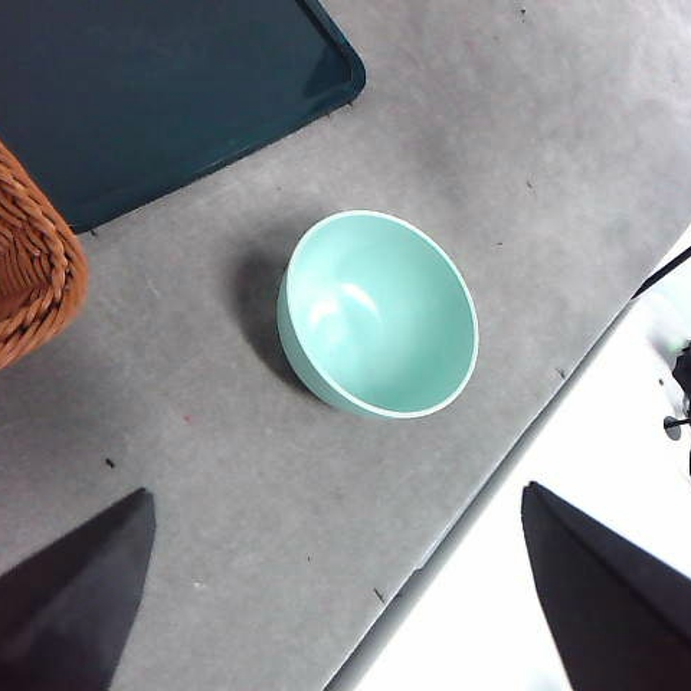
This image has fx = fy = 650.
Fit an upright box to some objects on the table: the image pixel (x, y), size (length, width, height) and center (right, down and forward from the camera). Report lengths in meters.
1. mint green bowl: [375, 318]; [0.121, 0.118, 0.055]; [0.011, -0.012, 0.377] m

